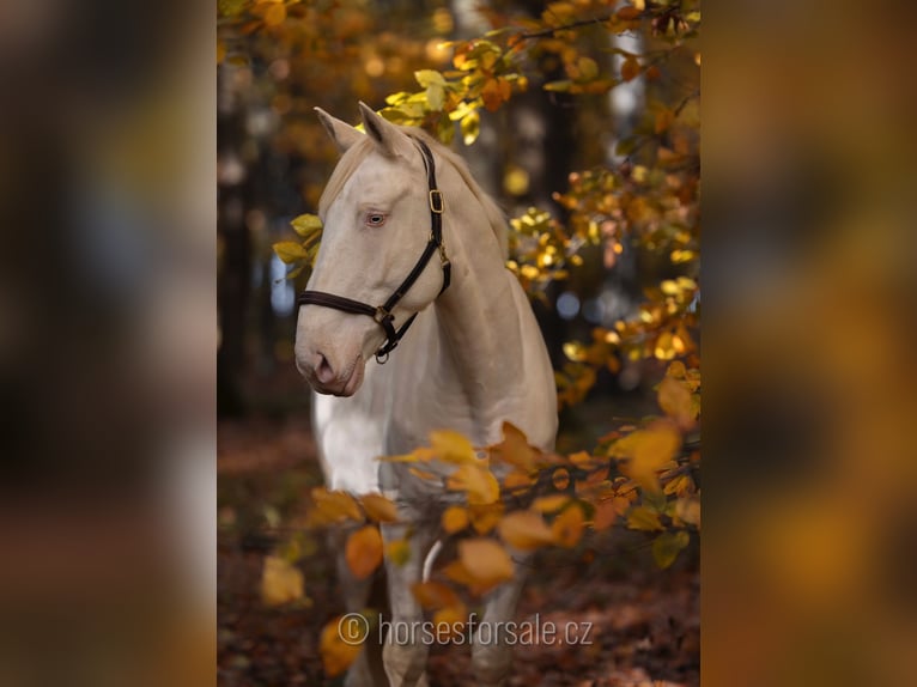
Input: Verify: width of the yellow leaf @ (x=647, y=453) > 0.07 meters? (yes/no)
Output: No
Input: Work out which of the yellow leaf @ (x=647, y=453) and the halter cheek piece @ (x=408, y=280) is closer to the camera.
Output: yellow leaf
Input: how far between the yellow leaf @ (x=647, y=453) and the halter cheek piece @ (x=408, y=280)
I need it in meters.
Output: 0.90
